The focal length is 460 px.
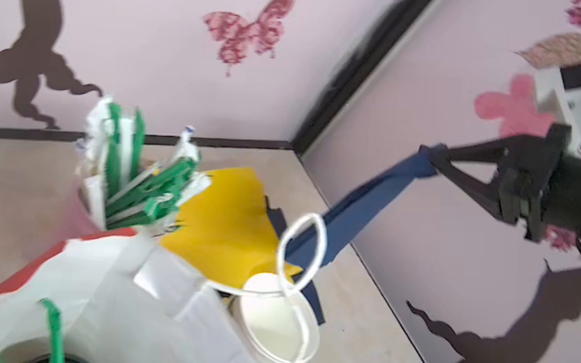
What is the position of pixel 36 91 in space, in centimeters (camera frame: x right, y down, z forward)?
(-36.9, -12.5, 60.0)

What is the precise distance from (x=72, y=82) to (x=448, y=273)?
69.7 cm

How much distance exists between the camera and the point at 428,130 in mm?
892

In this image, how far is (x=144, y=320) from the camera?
0.329 metres

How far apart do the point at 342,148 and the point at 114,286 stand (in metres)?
0.741

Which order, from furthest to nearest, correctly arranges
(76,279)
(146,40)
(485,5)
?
(485,5) → (146,40) → (76,279)

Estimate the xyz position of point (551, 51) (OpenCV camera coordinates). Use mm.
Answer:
(366, -177, 773)

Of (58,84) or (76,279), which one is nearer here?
(76,279)

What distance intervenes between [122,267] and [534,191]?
1.061ft

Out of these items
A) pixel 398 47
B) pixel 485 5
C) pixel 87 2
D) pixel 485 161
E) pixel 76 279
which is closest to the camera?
pixel 76 279

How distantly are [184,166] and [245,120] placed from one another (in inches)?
20.33

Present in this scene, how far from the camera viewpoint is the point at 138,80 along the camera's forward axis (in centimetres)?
70.6

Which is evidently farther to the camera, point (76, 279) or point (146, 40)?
point (146, 40)

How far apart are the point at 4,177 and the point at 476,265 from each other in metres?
0.748

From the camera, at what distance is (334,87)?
1009 mm

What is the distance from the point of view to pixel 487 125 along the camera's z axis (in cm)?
83.0

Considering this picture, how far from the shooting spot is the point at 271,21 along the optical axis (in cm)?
78.2

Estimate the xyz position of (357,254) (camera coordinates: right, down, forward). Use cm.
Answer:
(12.5, 14.0, 98.9)

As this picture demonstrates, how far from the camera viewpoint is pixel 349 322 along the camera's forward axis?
2.529 feet

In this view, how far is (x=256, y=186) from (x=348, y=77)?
1.221 feet

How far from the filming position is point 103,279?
326 mm

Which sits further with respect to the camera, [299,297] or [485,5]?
[485,5]

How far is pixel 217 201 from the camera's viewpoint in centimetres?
68.1
